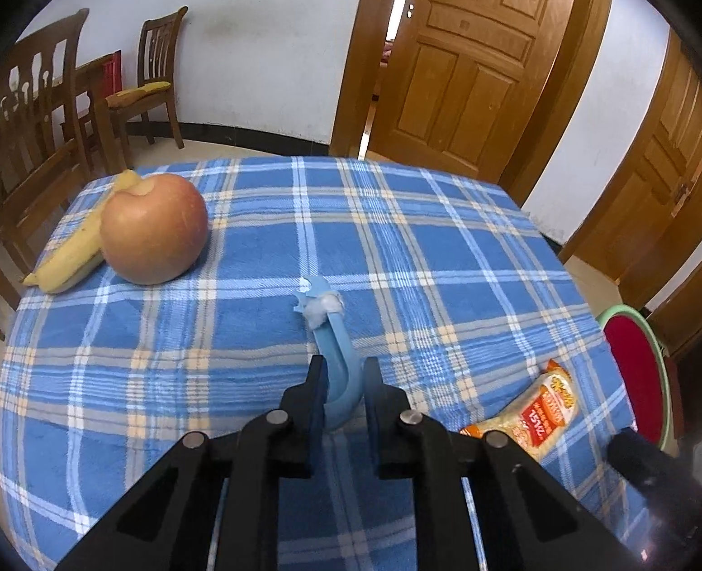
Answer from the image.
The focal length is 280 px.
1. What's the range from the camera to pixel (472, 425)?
12.8 cm from the camera.
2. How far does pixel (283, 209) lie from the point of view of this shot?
I'd say 21.6 cm.
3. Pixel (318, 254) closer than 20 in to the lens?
yep
